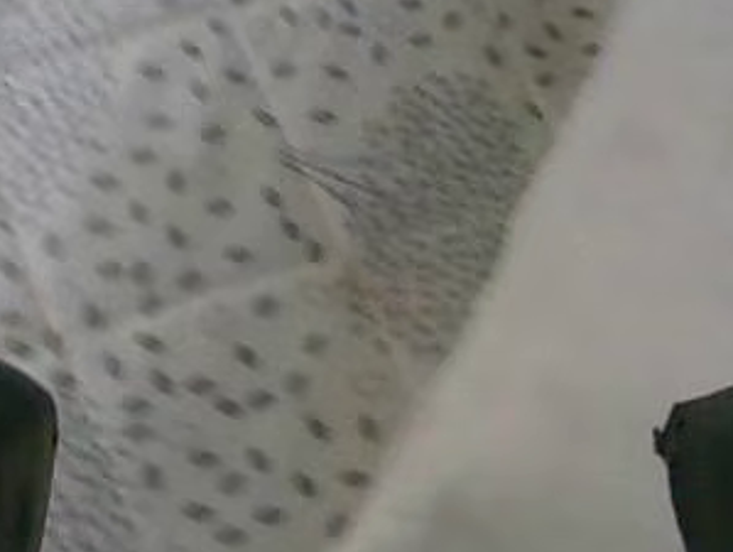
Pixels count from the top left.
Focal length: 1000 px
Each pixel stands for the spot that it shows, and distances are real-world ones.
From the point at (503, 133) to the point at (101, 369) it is 16.5 centimeters.
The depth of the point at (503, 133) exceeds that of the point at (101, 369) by 6.6 centimeters.
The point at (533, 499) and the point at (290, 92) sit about 19.3 centimeters from each other.
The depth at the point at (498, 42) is 38.1 centimeters.
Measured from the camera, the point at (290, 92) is 35.3 centimeters away.
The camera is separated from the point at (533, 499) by 20.6 centimeters.
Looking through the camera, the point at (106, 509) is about 28.3 centimeters away.
